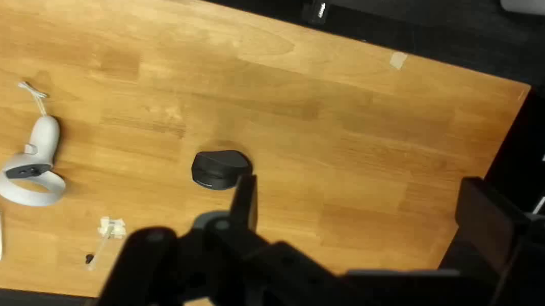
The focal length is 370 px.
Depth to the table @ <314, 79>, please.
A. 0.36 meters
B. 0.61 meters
B

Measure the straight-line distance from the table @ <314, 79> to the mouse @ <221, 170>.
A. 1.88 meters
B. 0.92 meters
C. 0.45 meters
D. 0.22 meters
D

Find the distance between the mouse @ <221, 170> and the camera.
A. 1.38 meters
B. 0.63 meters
B

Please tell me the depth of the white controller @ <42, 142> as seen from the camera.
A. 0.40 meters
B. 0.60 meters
B

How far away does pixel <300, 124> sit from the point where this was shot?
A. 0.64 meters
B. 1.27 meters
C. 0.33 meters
A

